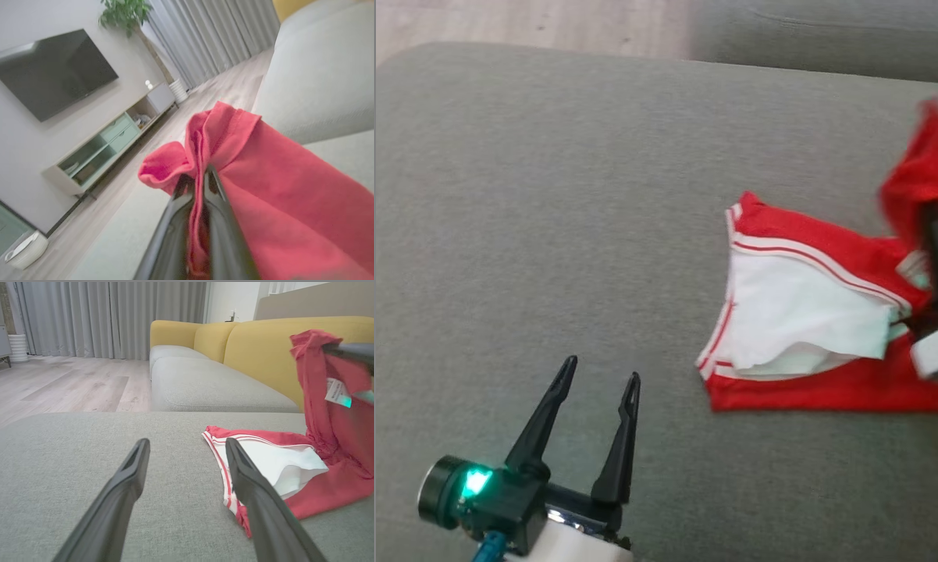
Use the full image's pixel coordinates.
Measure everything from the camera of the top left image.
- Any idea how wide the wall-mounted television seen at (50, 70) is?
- Somewhere near 0.74 m.
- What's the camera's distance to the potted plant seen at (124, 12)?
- Maybe 2.74 m.
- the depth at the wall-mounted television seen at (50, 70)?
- Somewhere near 1.99 m.
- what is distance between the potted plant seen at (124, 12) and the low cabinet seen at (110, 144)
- They're about 2.07 m apart.
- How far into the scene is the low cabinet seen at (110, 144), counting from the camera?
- About 2.11 m from the camera.
